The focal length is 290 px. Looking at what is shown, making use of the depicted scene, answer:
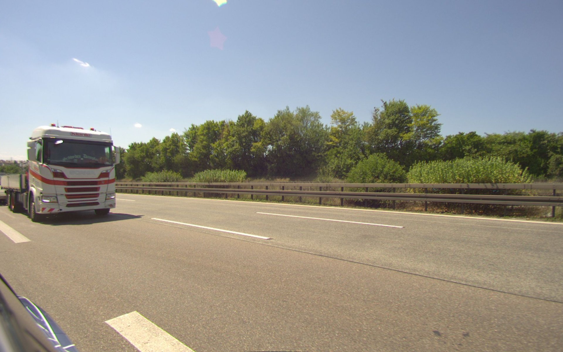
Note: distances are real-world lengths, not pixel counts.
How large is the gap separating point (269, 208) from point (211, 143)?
169 ft

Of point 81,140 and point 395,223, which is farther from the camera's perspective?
point 81,140

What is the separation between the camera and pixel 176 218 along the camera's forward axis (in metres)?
11.0

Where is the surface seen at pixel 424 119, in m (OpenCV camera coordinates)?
(17.82, -6.58, 35.50)

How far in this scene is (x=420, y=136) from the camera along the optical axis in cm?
3637

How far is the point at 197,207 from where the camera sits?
1561 cm

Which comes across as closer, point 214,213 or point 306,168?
point 214,213

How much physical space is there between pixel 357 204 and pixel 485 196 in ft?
17.6

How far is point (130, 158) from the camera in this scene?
79.6 m

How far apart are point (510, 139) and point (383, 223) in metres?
28.8

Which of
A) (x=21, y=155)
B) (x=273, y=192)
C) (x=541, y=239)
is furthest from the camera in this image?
(x=273, y=192)

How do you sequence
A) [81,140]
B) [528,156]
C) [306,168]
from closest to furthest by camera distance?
[81,140] < [528,156] < [306,168]

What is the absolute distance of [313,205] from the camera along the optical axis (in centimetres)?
1550

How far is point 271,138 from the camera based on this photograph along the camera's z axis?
49633 millimetres

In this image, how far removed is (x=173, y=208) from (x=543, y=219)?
15.2 meters

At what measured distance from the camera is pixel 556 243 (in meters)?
6.18

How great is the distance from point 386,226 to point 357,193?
5.39m

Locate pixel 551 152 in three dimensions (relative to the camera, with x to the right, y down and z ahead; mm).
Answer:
(25656, -2004, 27353)

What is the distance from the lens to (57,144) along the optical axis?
12.2 m

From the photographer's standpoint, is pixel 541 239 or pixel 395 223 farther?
pixel 395 223

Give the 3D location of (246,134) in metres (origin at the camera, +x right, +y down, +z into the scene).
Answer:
(-5.54, -7.22, 53.51)

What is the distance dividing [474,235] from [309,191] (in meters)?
9.25

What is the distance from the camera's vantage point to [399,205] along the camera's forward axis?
13932mm
